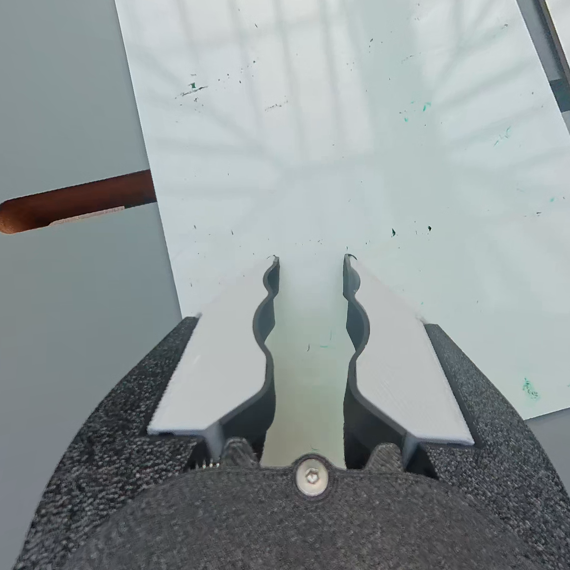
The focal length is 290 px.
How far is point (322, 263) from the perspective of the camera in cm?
15.5

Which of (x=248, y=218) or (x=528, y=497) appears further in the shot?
(x=248, y=218)

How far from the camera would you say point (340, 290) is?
0.499 ft

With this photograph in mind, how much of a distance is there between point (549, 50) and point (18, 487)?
37.6 cm

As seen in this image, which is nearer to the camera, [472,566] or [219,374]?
[472,566]

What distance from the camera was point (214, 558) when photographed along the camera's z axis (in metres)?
0.04

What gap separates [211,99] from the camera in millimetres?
176

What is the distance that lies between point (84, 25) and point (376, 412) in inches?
10.49

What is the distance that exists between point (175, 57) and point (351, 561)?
23.7 centimetres

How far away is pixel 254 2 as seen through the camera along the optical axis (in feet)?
0.60

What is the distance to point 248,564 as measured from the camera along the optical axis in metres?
0.04

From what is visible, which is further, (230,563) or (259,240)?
(259,240)

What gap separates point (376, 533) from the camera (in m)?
0.04

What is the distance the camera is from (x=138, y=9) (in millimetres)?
189

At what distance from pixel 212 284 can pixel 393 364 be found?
0.11 m

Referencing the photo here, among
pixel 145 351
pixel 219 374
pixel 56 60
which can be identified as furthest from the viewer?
pixel 56 60

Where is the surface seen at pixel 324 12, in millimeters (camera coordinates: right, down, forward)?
(25, -164, 177)

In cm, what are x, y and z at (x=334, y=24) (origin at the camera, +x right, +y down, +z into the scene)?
(3.1, -15.6, 17.5)

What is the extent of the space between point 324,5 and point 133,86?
0.409 ft

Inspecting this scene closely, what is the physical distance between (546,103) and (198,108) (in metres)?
0.20

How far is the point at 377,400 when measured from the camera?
0.07m

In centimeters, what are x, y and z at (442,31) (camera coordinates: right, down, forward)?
(9.4, -14.9, 16.8)

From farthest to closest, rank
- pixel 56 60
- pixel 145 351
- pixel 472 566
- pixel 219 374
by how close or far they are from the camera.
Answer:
pixel 56 60
pixel 145 351
pixel 219 374
pixel 472 566
